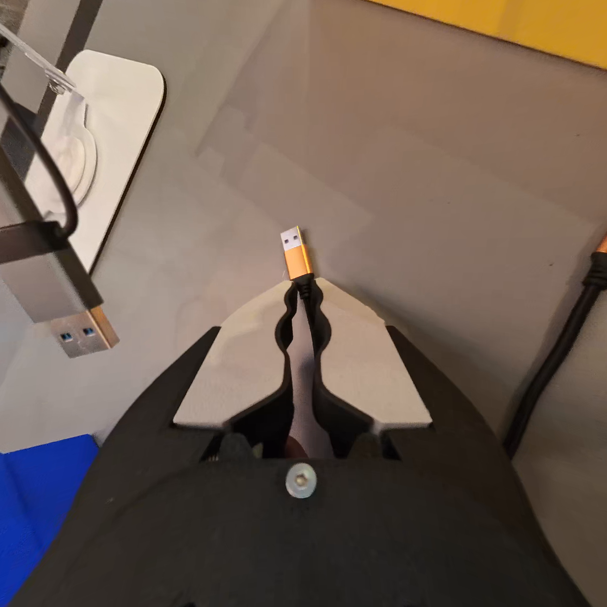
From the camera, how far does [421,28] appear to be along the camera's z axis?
13.5 centimetres

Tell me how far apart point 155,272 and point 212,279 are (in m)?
0.06

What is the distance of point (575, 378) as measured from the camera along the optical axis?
100 mm

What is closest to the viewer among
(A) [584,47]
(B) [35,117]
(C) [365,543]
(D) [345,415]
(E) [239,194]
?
(C) [365,543]

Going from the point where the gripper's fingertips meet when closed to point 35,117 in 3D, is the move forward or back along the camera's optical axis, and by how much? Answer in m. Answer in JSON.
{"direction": "forward", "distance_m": 0.152}

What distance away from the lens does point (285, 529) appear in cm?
4.3

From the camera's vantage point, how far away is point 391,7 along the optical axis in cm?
14.2

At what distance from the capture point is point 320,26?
159 mm

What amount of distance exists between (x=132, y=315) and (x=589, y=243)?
273mm

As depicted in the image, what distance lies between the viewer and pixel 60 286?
0.06m

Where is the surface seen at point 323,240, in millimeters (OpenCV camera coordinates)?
(12, -36, 147)

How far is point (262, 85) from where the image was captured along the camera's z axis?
0.17 metres

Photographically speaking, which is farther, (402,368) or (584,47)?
(584,47)

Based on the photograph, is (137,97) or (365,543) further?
(137,97)

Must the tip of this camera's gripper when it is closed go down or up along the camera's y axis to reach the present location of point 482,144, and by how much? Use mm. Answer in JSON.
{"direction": "up", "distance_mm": 64}

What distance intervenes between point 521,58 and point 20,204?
194 millimetres

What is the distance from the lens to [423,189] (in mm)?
128

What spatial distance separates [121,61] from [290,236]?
0.25 m

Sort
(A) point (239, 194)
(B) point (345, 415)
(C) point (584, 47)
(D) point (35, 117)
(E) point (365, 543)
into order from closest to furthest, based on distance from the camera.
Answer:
(E) point (365, 543) < (B) point (345, 415) < (C) point (584, 47) < (A) point (239, 194) < (D) point (35, 117)

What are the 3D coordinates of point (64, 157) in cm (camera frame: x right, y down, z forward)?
(-22.8, -13.9, 24.3)

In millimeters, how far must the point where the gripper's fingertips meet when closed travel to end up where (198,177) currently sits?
123

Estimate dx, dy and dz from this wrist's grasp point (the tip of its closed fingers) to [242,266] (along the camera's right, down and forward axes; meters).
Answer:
(-0.040, -0.014, 0.024)

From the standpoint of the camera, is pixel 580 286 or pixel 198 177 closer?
pixel 580 286

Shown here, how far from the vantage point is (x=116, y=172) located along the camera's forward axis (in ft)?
0.73

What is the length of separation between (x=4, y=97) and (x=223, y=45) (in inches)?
7.54

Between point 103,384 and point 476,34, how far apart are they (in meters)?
0.33

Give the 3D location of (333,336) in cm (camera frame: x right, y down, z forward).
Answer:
(1.1, 1.2, 8.9)
